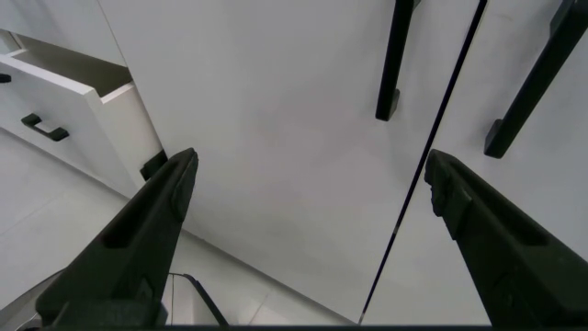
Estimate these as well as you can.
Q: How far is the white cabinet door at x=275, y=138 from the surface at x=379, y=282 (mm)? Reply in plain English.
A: 253 millimeters
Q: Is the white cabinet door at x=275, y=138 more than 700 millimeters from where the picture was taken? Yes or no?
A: no
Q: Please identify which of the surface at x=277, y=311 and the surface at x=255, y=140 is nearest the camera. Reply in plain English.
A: The surface at x=255, y=140 is closer.
